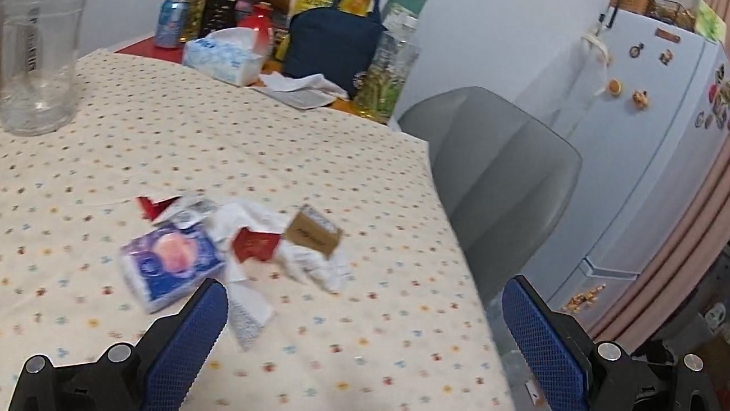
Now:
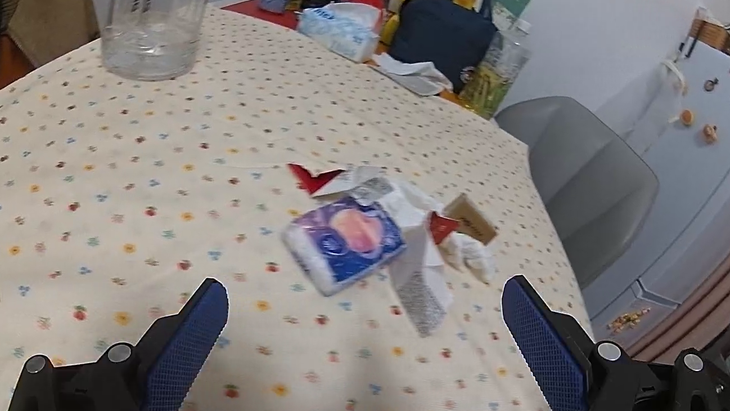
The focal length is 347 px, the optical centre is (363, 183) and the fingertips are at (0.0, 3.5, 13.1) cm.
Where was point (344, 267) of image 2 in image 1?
[159, 287]
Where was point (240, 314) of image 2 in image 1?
[76, 331]
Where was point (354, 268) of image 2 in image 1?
[168, 287]
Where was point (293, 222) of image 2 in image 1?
[122, 250]
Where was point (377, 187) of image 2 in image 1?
[200, 210]
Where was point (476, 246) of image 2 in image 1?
[314, 257]
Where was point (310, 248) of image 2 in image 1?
[133, 271]
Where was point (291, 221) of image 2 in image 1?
[121, 249]
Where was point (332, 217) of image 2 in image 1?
[156, 242]
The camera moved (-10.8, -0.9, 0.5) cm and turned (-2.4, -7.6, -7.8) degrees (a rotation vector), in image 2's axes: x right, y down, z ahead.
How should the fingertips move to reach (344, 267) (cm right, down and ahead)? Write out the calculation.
Match in image 1: (159, 287)
Lens distortion: too large to triangulate
Depth ~ 21.5 cm
Right of the camera = (x - centre x) * depth / focal length = (344 - 363) * 21.5 / 347 = -1.2 cm
Down from the camera = (y - centre y) * depth / focal length = (267 - 183) * 21.5 / 347 = 5.2 cm
Offset = (right, down, depth) - fingertips = (-1.2, 5.2, 21.5) - (0.0, 3.5, 13.1) = (-1.2, 1.7, 8.4) cm
Would the fingertips close on that exact spot? no
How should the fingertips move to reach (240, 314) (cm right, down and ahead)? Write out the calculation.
Match in image 1: (76, 331)
Lens distortion: too large to triangulate
Depth ~ 17.6 cm
Right of the camera ~ -6.9 cm
Down from the camera ~ 7.3 cm
Offset = (right, down, depth) - fingertips = (-6.9, 7.3, 17.6) - (0.0, 3.5, 13.1) = (-6.9, 3.8, 4.5) cm
Would the fingertips close on that exact spot? no
